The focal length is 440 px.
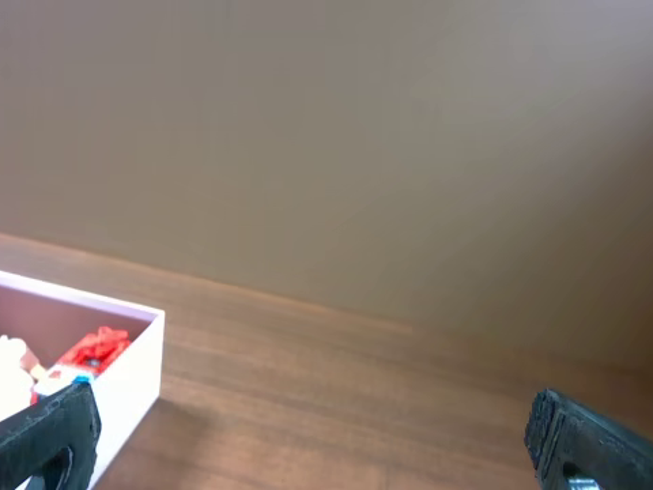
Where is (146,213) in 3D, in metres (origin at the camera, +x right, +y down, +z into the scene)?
(-0.264, -0.047, 0.641)

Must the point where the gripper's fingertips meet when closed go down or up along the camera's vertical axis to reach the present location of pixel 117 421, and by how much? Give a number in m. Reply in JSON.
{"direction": "down", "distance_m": 0.102}

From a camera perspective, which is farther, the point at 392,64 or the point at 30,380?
the point at 392,64

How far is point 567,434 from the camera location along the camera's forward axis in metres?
0.081

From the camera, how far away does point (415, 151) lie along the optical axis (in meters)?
0.570

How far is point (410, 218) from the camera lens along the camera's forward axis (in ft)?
1.969

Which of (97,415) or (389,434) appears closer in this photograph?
(97,415)

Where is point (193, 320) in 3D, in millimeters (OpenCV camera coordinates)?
(-167, 95, 554)

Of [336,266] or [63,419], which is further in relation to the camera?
[336,266]

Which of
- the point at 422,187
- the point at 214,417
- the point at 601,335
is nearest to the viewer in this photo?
the point at 214,417

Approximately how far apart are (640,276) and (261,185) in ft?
1.722

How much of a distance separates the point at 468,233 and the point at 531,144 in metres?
0.135

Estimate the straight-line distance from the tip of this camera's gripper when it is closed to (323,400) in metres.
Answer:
0.384

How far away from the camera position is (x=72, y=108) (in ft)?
1.976

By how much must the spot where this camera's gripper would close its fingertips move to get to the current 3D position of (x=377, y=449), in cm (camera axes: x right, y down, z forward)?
(4.8, 15.4, 31.2)

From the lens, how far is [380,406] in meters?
0.466

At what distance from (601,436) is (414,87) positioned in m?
0.526

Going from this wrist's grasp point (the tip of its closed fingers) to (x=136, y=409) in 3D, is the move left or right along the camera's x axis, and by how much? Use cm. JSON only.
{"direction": "left", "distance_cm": 16.0}

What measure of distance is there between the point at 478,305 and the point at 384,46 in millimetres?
371

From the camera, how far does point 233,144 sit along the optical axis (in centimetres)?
59.4

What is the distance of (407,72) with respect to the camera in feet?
1.768

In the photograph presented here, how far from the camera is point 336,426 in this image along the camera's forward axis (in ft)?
1.394

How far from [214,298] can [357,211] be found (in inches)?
9.11

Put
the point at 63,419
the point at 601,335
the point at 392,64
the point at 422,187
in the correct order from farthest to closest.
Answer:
1. the point at 601,335
2. the point at 422,187
3. the point at 392,64
4. the point at 63,419

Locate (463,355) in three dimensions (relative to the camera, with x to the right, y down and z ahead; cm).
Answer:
(18.4, 14.9, 59.7)

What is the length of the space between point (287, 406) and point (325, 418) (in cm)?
4.0

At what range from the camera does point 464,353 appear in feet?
1.986
